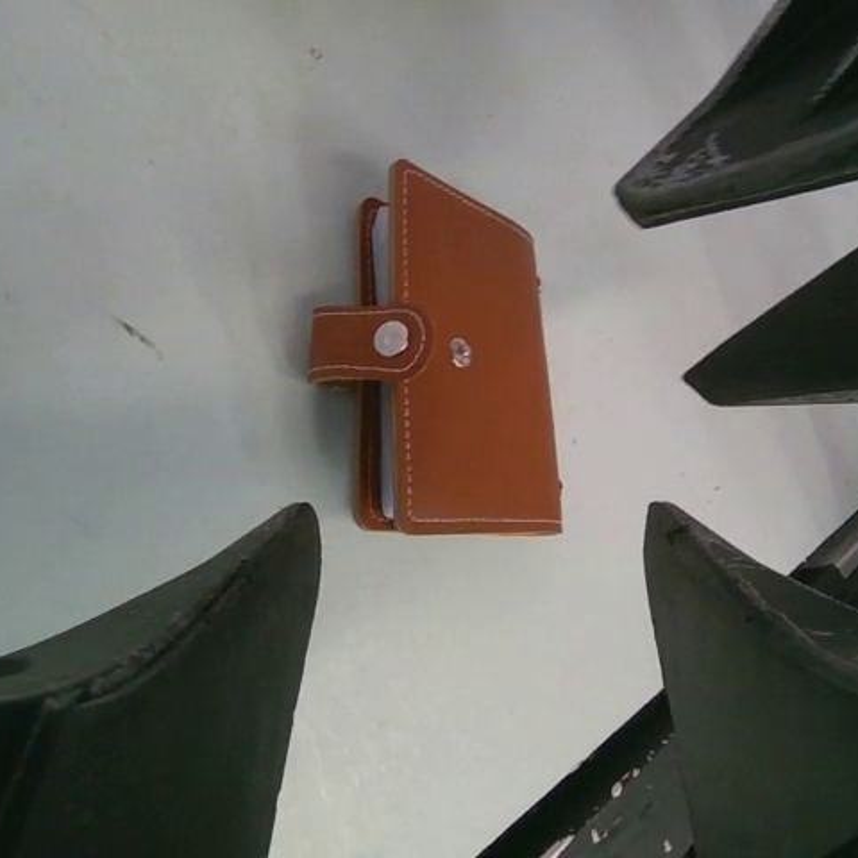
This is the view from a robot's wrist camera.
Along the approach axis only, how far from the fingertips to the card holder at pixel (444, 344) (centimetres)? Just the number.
7.6
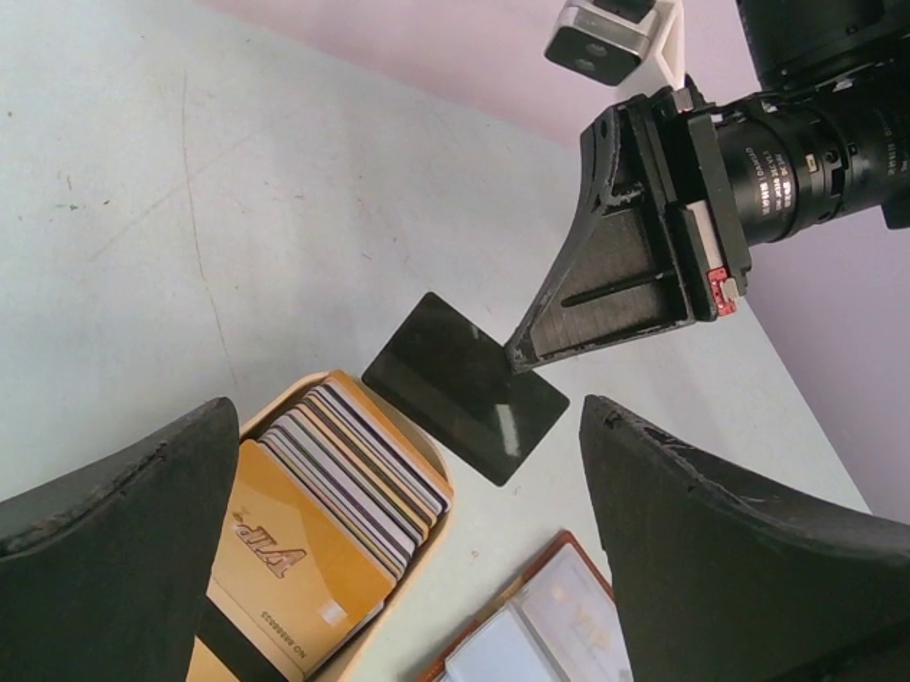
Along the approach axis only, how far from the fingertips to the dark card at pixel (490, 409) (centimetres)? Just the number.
7.7
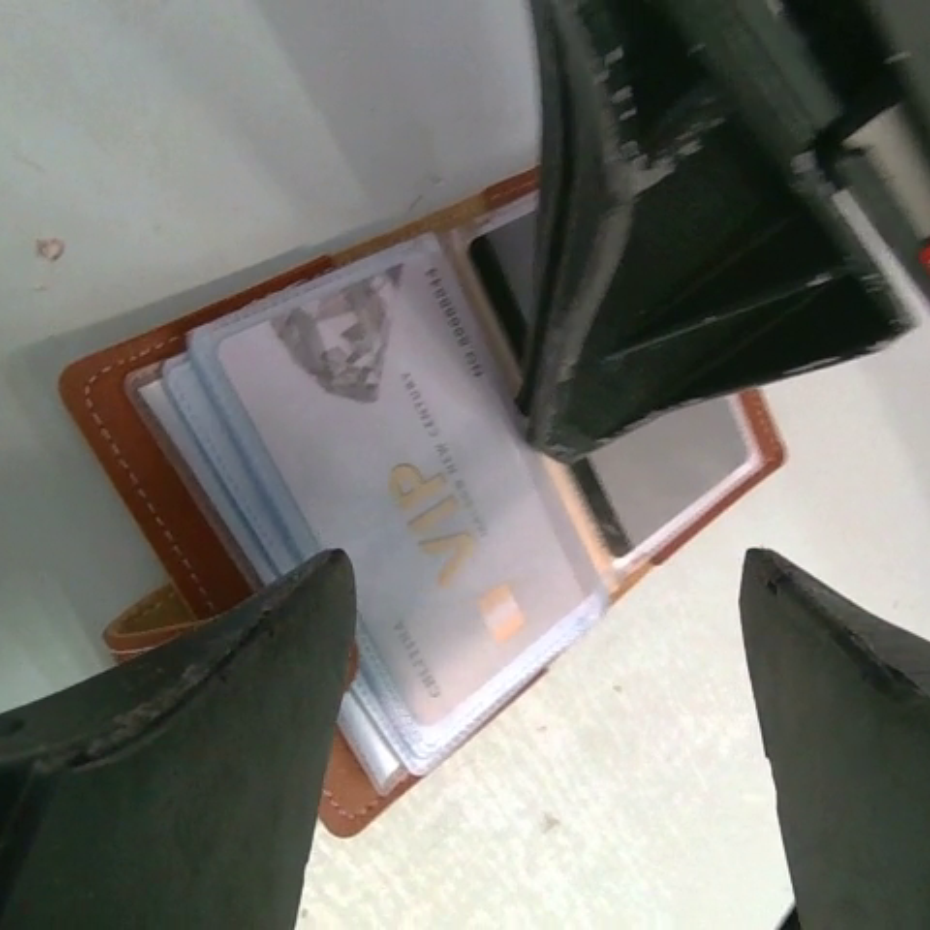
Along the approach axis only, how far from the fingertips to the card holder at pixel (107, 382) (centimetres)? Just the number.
2.0
